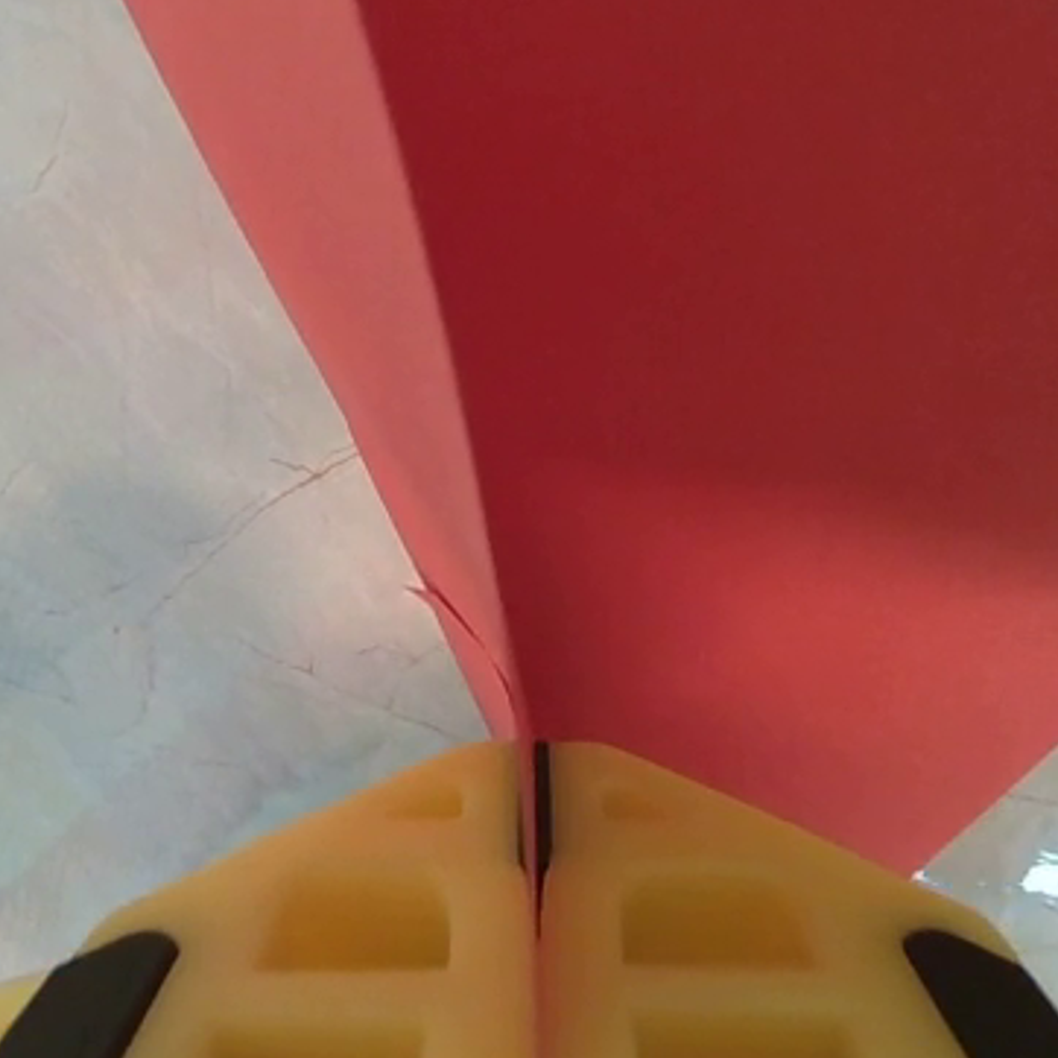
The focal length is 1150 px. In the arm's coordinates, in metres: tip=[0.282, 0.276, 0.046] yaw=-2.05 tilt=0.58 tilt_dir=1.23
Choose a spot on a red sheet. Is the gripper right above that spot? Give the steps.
Red sheet: pixel (685, 62)
Spot straight below the gripper: (685, 610)
Error right in the image ≈ -0.005 m
Error up in the image ≈ 0.053 m
Image right, in the arm's axes = (cos(yaw), sin(yaw)) = (cos(-2.05), sin(-2.05)) = (-0.461, -0.887)
Image up, in the arm's axes = (-sin(yaw), cos(yaw)) = (0.887, -0.461)
Move = error right × image right + error up × image up = -0.005 × (-0.461, -0.887) + 0.053 × (0.887, -0.461) = (0.049, -0.020) m
Target = tip + move = (0.282, 0.276) + (0.049, -0.020) = (0.331, 0.256) m
Distance to move = √(0.049² + (-0.020)²) = 0.053 m
Lined up (within 0.02 m)? 0.053 ≥ 0.02, so no
